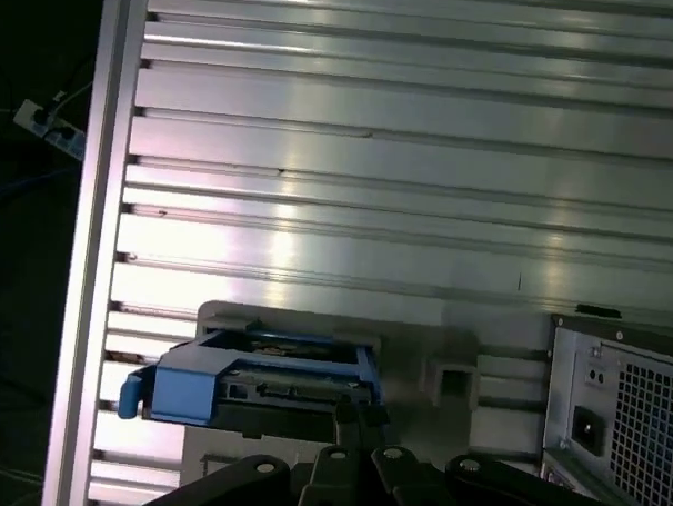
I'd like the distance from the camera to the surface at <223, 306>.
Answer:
approximately 347 mm
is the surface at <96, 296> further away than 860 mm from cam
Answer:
nope
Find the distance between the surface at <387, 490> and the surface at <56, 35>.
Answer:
approximately 1502 mm
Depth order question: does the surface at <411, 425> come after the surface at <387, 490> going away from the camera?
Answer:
yep
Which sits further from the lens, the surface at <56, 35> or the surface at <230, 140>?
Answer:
the surface at <56, 35>
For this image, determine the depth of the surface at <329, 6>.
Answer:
approximately 359 mm
